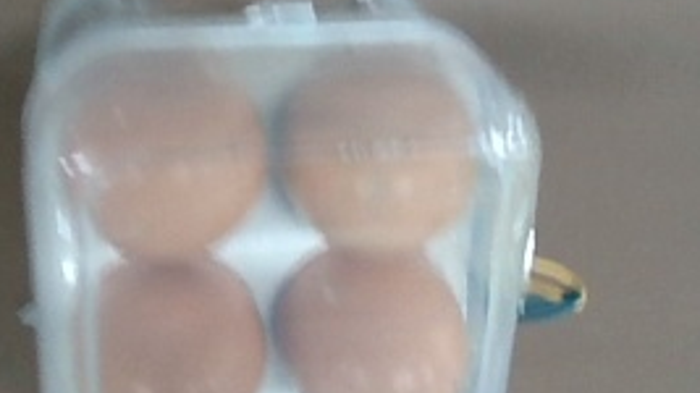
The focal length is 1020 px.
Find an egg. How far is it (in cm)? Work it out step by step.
Location: (373, 336)
Opposite edges: (284, 347), (467, 347)
Span in pixels = 467 − 284 = 183 px
Physical span ≈ 4.0 cm
Depth = focal length × physical span / span in pixels = 1020 × 4.0 / 183 = 22.3 cm
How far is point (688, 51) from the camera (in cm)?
27.1
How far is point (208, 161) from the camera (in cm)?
19.9
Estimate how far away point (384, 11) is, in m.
0.247
